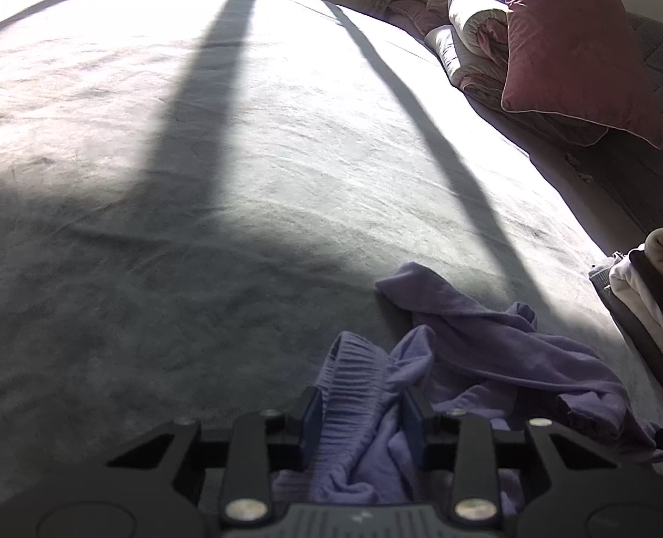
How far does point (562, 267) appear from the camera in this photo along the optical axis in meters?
0.411

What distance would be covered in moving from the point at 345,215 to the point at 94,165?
0.597 ft

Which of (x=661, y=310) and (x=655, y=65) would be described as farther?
(x=655, y=65)

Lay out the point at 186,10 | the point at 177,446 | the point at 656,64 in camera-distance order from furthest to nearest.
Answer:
the point at 656,64 > the point at 186,10 > the point at 177,446

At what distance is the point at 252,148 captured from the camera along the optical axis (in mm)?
301

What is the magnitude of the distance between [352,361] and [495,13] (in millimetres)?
989

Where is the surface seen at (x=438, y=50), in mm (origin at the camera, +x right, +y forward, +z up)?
(320, 1077, 702)

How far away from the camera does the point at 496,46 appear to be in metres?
0.831

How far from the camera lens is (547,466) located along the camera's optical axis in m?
0.065

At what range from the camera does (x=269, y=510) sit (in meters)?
0.059

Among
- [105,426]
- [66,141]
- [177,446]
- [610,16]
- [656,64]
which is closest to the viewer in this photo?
[177,446]

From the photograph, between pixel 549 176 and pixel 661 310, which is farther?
pixel 549 176

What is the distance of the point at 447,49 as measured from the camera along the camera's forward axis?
97.9 cm

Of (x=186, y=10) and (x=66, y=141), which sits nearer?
(x=66, y=141)

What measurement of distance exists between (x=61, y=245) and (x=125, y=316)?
0.059m

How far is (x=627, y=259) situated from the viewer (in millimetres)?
390

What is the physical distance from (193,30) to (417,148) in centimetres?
36.4

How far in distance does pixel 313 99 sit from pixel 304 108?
41mm

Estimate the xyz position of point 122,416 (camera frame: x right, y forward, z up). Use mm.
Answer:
(-85, 133, -56)

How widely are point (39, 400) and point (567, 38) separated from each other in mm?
1003

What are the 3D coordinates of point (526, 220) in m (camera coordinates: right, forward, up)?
(0.242, 0.449, 0.065)

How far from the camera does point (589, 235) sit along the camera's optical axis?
0.550 metres

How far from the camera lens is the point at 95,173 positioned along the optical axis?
215 mm
